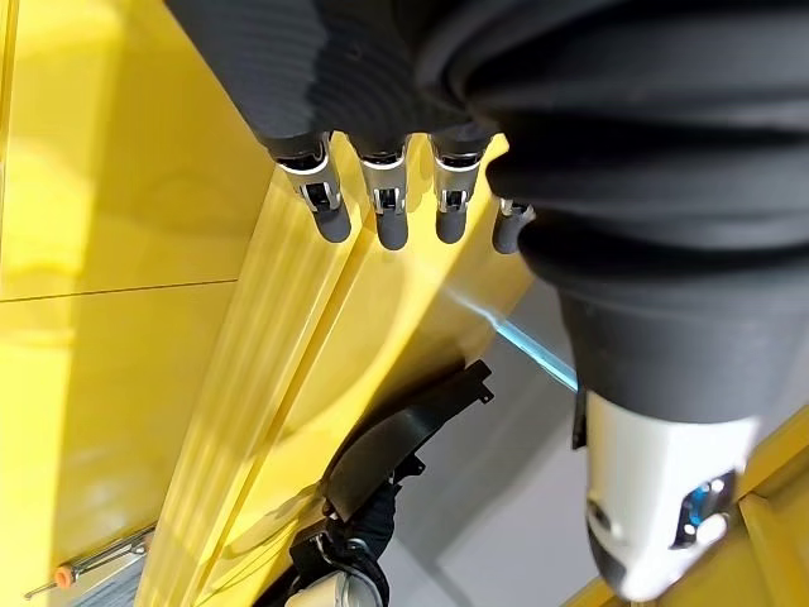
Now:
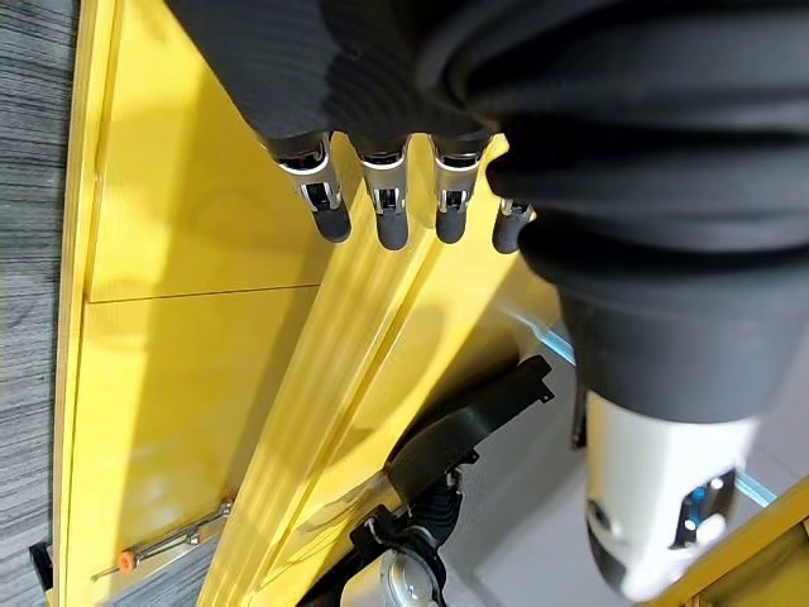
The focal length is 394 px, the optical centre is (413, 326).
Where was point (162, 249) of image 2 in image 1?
[88, 237]
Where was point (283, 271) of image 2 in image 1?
[234, 260]
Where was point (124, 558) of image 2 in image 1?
[61, 573]
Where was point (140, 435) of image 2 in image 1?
[73, 440]
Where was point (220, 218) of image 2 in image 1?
[156, 203]
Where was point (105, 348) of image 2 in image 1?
[21, 345]
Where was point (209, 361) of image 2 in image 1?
[149, 358]
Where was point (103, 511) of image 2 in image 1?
[34, 523]
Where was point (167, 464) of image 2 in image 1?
[106, 470]
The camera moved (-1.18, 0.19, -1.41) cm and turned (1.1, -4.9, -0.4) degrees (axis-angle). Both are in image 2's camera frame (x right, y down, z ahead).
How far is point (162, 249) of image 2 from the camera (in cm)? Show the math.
Match in image 1: (88, 237)
Lens distortion: small
Corrected for the turn = (88, 237) rotated by (-1.1, 4.9, 0.4) degrees = (143, 248)
Disparity in x = 143 − 162 = -19 px
Pixels from centre = 143 − 413 = -270 px
Depth = (focal length × move right − pixels from centre × move ahead) / disparity = (394 × (-1.18) − (-270) × (-1.41)) / (-19) = (-464.92 − 380.7) / (-19) = -845.62 / (-19) = 44.5 cm
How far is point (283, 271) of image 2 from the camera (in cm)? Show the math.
Match in image 1: (234, 260)
Lens distortion: small
Corrected for the turn = (234, 260) rotated by (-1.1, 4.9, 0.4) degrees = (274, 269)
Disparity in x = 274 − 283 = -9 px, too small to triangulate
Estimated depth ≈ 59.8 cm
